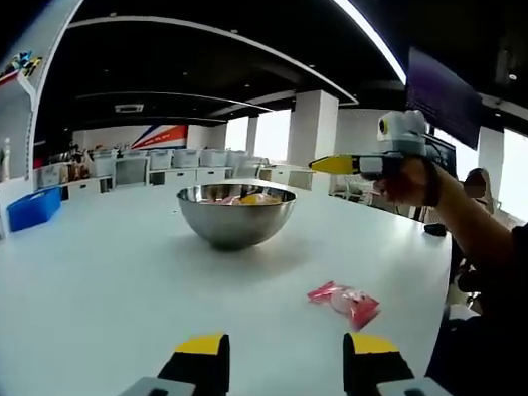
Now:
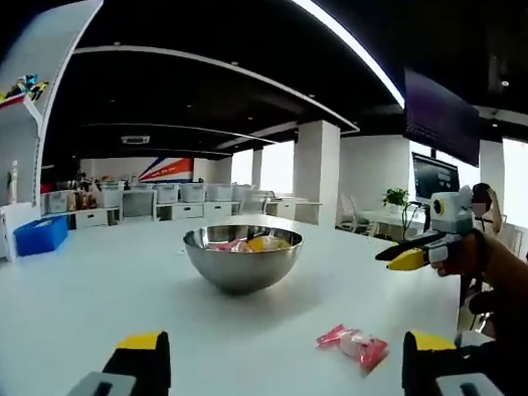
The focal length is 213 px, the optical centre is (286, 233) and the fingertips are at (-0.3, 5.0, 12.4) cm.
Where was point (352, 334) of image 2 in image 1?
[343, 290]
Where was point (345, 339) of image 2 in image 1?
[336, 294]
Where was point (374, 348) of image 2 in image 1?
[365, 305]
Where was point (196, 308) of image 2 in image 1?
[189, 265]
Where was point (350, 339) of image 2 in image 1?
[341, 294]
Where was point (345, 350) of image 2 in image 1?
[336, 306]
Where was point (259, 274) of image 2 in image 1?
[252, 228]
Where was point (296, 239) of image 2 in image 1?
[289, 197]
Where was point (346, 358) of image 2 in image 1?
[337, 314]
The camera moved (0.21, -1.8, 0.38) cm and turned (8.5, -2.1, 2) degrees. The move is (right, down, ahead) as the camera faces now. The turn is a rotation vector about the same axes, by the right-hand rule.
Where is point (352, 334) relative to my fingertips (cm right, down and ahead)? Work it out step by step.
In image 1: (343, 290)
Lens distortion: too large to triangulate
Depth ≈ 21.1 cm
Right of the camera ≈ 7.4 cm
Down from the camera ≈ 11.2 cm
From the fingertips = (right, down, depth) - fingertips = (7.4, 11.2, 21.1) - (-0.3, 5.0, 12.4) = (7.7, 6.2, 8.7) cm
If I closed now, would that point be between the fingertips? no
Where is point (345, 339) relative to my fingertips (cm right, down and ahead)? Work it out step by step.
In image 1: (336, 294)
Lens distortion: too large to triangulate
Depth ≈ 20.8 cm
Right of the camera ≈ 6.5 cm
Down from the camera ≈ 11.6 cm
From the fingertips = (right, down, depth) - fingertips = (6.5, 11.6, 20.8) - (-0.3, 5.0, 12.4) = (6.8, 6.6, 8.4) cm
If I closed now, would that point be between the fingertips? no
